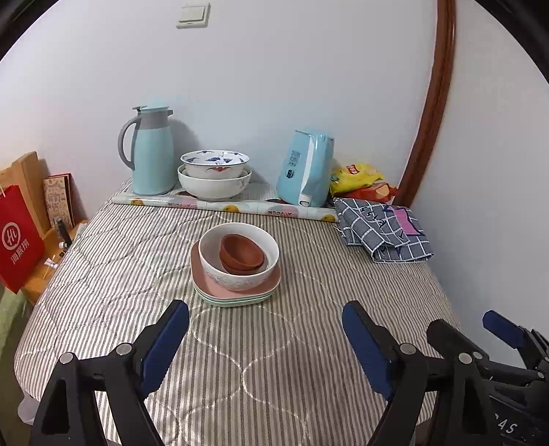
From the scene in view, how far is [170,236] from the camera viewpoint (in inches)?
17.10

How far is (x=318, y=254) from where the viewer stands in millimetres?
467

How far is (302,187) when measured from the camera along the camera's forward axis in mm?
564

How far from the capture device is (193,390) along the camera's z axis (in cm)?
20.8

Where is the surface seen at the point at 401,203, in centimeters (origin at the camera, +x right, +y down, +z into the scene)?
(50.2, -8.8, 78.7)

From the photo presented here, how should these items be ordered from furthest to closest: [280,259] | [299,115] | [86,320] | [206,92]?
1. [299,115]
2. [206,92]
3. [280,259]
4. [86,320]

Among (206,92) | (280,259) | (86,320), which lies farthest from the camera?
(206,92)

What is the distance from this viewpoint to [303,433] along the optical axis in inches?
7.13

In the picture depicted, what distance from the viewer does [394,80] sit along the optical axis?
0.558 meters

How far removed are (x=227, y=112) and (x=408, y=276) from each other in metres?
0.652

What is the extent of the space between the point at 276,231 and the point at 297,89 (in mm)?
423

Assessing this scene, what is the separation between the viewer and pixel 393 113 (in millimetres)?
627

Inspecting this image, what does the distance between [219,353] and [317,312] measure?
0.171 meters

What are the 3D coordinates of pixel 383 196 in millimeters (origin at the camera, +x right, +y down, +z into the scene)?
(302, -78, 571)

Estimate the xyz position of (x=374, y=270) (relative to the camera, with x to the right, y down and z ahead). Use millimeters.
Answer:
(224, 101, 457)

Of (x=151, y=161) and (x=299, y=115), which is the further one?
(x=299, y=115)

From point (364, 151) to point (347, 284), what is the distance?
0.493m

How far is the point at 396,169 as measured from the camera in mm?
745

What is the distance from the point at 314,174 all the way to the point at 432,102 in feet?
1.870

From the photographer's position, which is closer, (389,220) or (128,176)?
(389,220)

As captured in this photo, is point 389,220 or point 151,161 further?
point 389,220

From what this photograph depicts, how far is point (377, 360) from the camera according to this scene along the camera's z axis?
7.1 centimetres

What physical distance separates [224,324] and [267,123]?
551 mm
